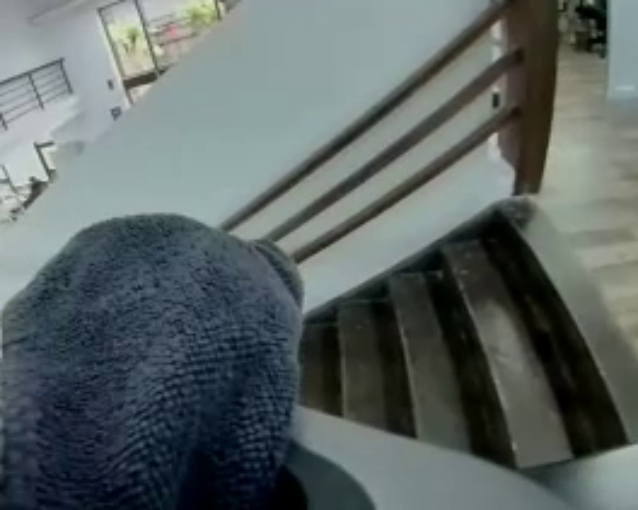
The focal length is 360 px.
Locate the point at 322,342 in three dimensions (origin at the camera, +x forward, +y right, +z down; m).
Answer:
(1.840, 0.028, 0.418)

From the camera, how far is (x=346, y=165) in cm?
153.7

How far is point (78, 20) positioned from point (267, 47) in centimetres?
723.8

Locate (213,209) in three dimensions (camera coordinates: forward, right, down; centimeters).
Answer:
(168.4, -48.4, -21.6)

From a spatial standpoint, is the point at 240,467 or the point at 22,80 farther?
the point at 22,80

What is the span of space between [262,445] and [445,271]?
65.16 inches

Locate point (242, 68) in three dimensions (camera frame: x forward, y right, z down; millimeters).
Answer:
(1318, -253, -728)

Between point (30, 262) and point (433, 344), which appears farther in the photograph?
point (30, 262)

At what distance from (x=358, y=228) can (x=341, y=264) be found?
0.202 m

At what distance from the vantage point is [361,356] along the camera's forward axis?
5.292ft

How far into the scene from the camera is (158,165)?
155.1cm

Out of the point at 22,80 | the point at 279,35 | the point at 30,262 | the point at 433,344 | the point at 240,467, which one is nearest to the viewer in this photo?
the point at 240,467

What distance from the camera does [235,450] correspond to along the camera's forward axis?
87 millimetres

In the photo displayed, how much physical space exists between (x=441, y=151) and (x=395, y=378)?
0.895m

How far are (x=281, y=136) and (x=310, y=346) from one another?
1.001 meters

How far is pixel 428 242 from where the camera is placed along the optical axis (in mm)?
1739

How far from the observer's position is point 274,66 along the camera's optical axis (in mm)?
1319

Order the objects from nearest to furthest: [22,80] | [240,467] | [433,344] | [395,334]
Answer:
[240,467], [433,344], [395,334], [22,80]

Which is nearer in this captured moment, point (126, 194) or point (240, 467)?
point (240, 467)

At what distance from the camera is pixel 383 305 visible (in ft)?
6.012

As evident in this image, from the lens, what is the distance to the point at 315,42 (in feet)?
4.180

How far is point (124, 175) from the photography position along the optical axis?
5.162 ft
